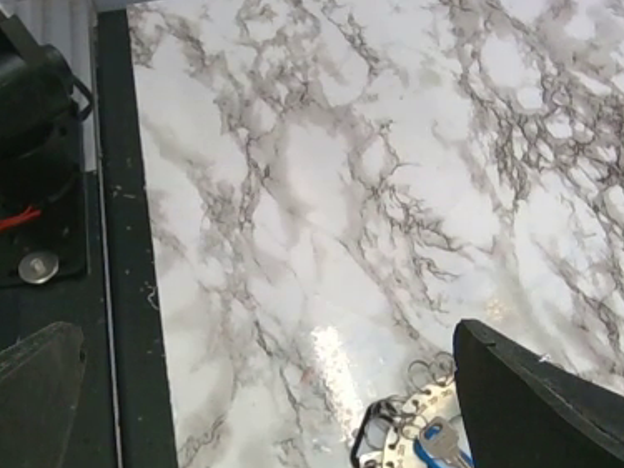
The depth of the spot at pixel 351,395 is 16.9 in.
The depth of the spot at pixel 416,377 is 17.1 in.
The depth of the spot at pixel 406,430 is 16.1 in.
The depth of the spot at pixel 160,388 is 17.1 in.
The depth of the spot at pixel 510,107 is 23.4 in.
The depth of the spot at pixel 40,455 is 4.8 in.
